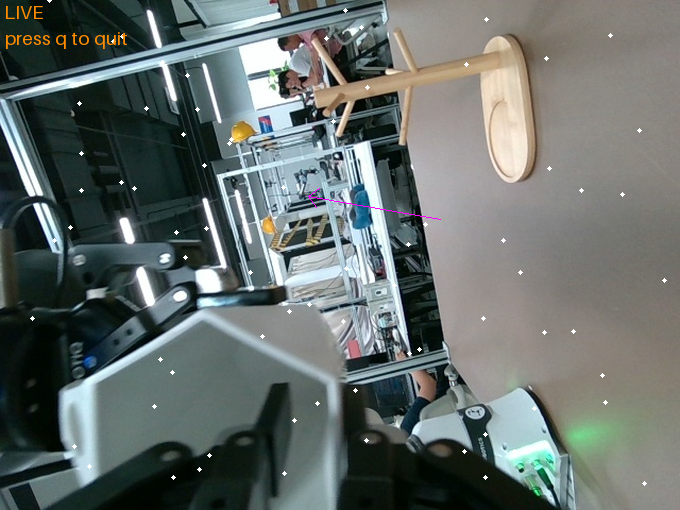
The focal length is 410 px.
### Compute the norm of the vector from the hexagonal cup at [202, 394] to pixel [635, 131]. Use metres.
0.465

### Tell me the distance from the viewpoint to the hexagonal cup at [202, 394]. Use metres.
0.167

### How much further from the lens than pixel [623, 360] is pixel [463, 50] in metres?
0.258

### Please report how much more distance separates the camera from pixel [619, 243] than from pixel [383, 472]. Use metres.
0.373

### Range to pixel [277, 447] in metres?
0.130

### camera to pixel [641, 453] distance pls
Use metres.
0.519

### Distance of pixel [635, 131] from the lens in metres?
0.409

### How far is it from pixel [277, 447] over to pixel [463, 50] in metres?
0.822

